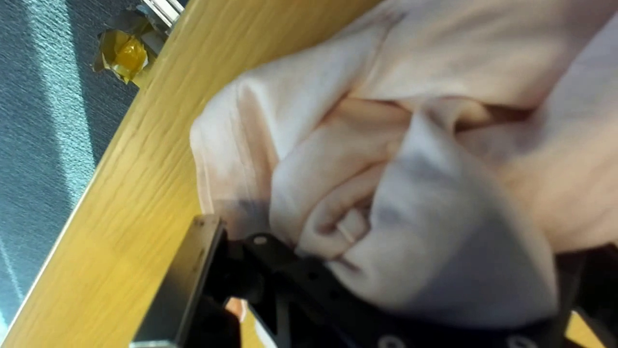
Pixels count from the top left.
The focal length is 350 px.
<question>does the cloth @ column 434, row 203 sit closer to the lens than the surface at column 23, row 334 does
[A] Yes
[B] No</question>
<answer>[A] Yes</answer>
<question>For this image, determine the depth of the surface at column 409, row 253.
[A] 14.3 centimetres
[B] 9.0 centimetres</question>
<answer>[B] 9.0 centimetres</answer>
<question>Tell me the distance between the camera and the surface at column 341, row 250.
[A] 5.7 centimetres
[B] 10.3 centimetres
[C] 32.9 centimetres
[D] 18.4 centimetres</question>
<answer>[B] 10.3 centimetres</answer>
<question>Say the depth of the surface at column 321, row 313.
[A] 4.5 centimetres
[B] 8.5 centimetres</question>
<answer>[B] 8.5 centimetres</answer>
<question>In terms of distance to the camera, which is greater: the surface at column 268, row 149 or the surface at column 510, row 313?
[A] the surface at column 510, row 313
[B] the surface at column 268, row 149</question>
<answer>[B] the surface at column 268, row 149</answer>
